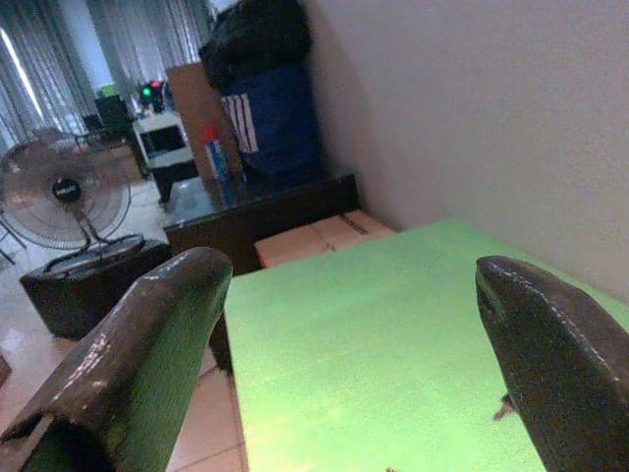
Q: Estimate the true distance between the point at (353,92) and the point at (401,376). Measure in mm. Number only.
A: 698
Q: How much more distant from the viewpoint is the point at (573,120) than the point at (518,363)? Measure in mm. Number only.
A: 363
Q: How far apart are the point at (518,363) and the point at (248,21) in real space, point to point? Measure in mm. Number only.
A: 1124
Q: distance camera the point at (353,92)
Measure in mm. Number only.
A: 922
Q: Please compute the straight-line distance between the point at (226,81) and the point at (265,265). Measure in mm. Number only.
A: 555
